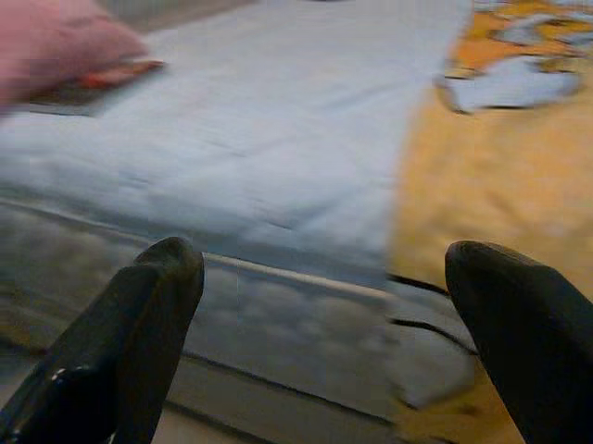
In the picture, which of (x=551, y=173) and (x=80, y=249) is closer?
(x=551, y=173)

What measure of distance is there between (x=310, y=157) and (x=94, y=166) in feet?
0.893

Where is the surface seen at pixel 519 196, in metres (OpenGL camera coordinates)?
(0.180, 0.019, -0.297)

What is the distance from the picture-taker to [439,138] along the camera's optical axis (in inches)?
14.72

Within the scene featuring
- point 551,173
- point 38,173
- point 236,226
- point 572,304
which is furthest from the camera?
point 38,173

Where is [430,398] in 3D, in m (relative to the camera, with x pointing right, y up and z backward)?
(0.120, -0.156, -0.329)

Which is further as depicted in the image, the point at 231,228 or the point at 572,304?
the point at 231,228

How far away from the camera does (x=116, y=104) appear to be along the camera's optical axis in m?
0.561

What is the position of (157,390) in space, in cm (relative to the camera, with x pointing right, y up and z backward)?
(-2.6, -3.3, -7.3)

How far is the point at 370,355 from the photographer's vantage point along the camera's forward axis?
364mm

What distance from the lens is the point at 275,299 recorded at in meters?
0.390

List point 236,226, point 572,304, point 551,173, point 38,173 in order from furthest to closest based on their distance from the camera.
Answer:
point 38,173 → point 236,226 → point 551,173 → point 572,304

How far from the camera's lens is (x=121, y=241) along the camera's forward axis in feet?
1.506

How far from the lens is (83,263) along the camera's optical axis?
523 millimetres

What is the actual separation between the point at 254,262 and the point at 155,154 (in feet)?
0.601

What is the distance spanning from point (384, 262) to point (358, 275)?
27 millimetres

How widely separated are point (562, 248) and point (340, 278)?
0.172 meters

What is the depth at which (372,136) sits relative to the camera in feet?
1.331

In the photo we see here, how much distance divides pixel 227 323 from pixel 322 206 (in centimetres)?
19.2

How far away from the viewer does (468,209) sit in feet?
0.996

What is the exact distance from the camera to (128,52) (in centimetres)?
80.3

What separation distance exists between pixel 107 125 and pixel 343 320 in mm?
406

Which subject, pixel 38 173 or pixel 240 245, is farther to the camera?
pixel 38 173
